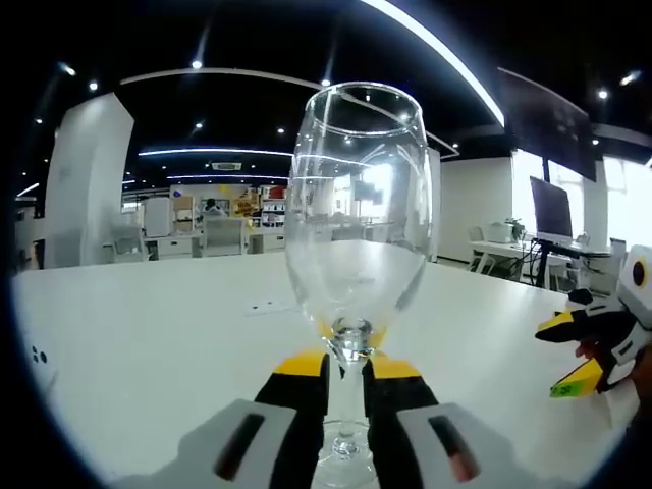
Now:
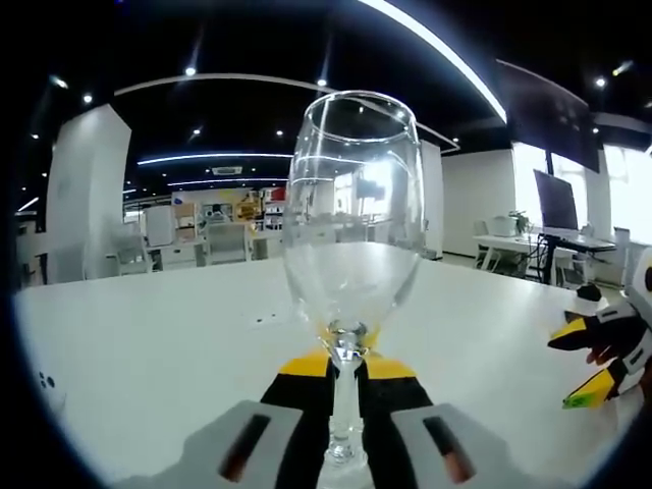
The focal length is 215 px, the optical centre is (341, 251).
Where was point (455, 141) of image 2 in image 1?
[455, 146]
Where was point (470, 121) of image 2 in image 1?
[469, 128]
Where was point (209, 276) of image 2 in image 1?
[207, 267]
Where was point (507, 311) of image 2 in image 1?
[498, 310]
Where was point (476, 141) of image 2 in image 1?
[475, 147]
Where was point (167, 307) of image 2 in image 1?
[165, 294]
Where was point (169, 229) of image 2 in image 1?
[167, 221]
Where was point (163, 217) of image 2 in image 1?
[161, 209]
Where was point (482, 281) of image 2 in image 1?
[474, 282]
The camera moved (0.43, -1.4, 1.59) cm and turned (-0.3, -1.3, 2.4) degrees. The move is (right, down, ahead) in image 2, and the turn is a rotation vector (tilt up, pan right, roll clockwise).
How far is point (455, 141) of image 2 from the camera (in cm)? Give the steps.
In image 1: (455, 146)
Lens distortion: too large to triangulate
Depth by eye: about 384.9 cm
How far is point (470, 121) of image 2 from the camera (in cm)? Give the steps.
In image 1: (469, 128)
Lens distortion: too large to triangulate
Depth by eye: about 291.6 cm
